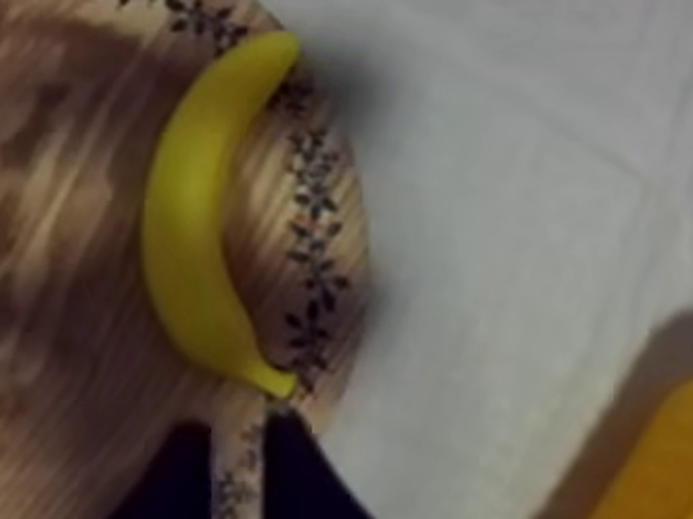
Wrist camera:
The distance between the lens and the curved yellow toy banana at [202, 220] is 31 cm.
The real-world distance between pixel [530, 254] and the curved yellow toy banana at [202, 220] is approximately 15 cm.
Pixel [622, 178] has a depth from the camera of 38 cm.
